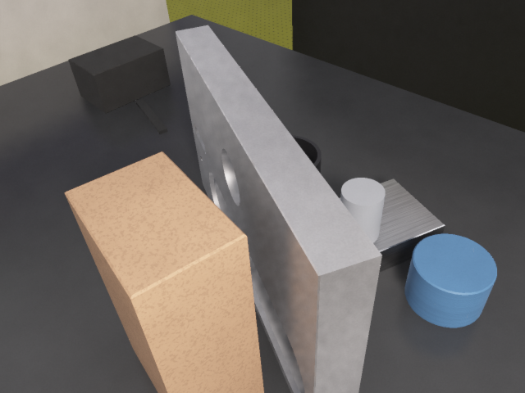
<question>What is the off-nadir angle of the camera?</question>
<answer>About 49 degrees.</answer>
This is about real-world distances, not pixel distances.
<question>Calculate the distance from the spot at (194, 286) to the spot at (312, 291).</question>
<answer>About 4.2 cm.</answer>
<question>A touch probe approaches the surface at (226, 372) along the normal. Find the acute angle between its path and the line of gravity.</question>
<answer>About 90 degrees.</answer>
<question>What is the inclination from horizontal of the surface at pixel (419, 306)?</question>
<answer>About 90 degrees.</answer>
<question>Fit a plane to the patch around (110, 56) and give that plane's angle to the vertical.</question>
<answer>About 90 degrees.</answer>
